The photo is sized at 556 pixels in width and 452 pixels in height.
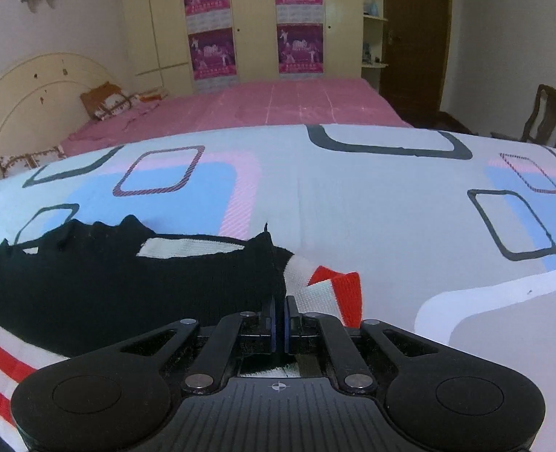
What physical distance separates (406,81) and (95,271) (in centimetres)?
304.0

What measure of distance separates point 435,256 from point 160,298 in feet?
0.686

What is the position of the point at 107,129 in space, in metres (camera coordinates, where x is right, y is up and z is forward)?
(-1.008, 0.583, 1.298)

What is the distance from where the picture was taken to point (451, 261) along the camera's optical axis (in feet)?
0.616

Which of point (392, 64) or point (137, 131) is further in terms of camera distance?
point (392, 64)

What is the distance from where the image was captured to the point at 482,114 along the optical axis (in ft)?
6.097

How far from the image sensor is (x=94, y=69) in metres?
1.392

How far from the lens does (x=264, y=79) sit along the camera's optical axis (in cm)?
210.7

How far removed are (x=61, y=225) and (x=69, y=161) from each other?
9.99 inches

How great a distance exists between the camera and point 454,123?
2292 mm

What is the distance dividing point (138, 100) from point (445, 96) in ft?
9.990

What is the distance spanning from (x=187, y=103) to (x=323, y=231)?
1679mm

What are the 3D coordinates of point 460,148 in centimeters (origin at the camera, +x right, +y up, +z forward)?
(28.3, 12.3, 33.7)

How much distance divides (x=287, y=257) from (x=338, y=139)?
0.229 meters

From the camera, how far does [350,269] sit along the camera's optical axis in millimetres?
191

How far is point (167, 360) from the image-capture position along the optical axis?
6.1 centimetres

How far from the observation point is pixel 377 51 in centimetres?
213.9

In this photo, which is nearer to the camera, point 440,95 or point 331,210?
point 331,210

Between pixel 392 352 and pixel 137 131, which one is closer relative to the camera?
pixel 392 352

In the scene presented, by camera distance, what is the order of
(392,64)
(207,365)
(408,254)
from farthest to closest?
(392,64)
(408,254)
(207,365)

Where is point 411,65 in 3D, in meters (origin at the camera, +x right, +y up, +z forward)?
(1.384, 1.686, 2.206)

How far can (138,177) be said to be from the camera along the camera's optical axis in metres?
0.314

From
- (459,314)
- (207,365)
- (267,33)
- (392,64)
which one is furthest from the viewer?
(392,64)
